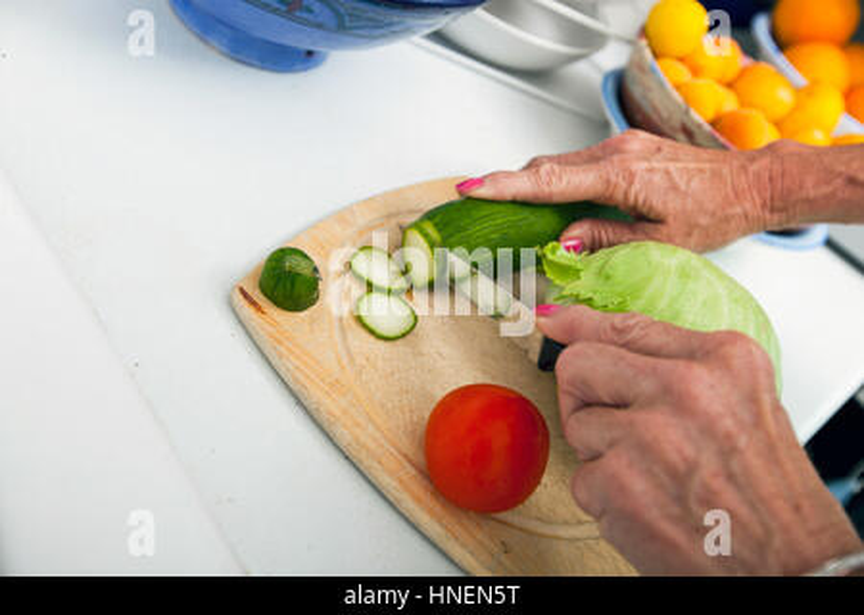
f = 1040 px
The red tomato is at a depth of 0.60 meters.
The orange at (747,129) and the cucumber at (488,231) differ in depth, and the closer of them is the cucumber.
The camera depth at the wooden cutting board is 0.67 meters.
The spot at pixel (72,193) appears at a camera distance of 0.68 meters.
The range from the camera to the spot at pixel (120,466) is 0.57 meters.
Weighing the spot at pixel (603,494) against the spot at pixel (649,285) for camera distance, the nearer is the spot at pixel (603,494).
Measured point to point, the orange at (747,129) and the wooden cutting board at (409,391) are 0.39 meters apart.
